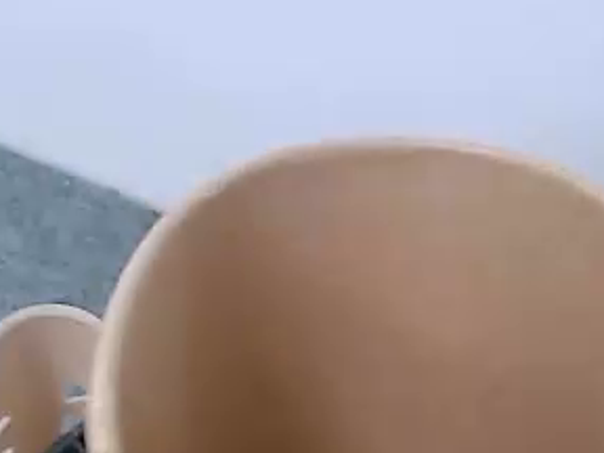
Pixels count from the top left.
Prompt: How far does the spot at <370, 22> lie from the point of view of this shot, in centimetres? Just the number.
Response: 35.9

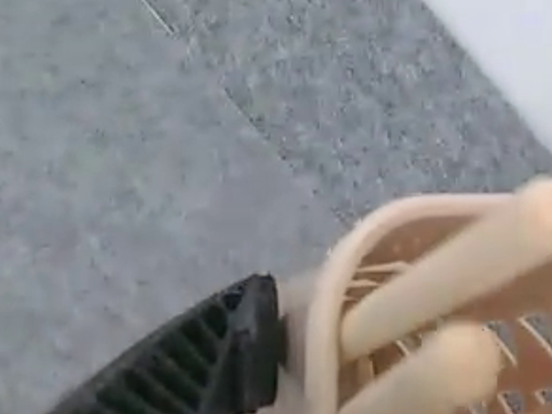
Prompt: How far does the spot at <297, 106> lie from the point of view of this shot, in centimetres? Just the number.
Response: 29.7

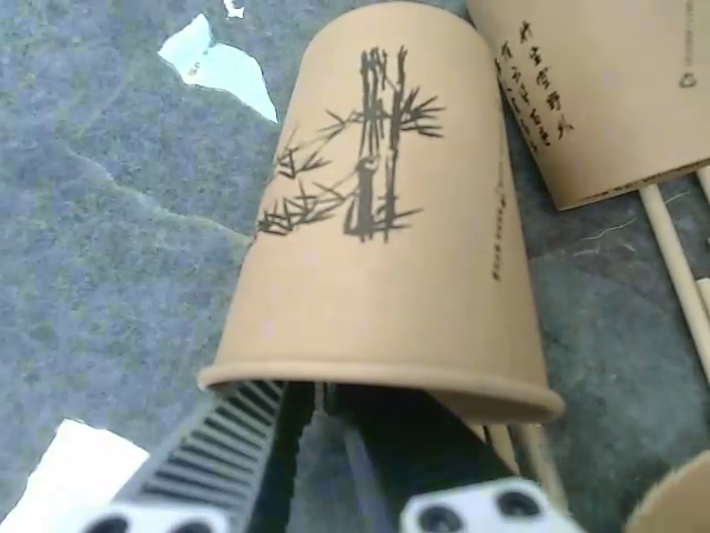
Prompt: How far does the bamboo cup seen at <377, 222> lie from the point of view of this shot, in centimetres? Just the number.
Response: 8.9

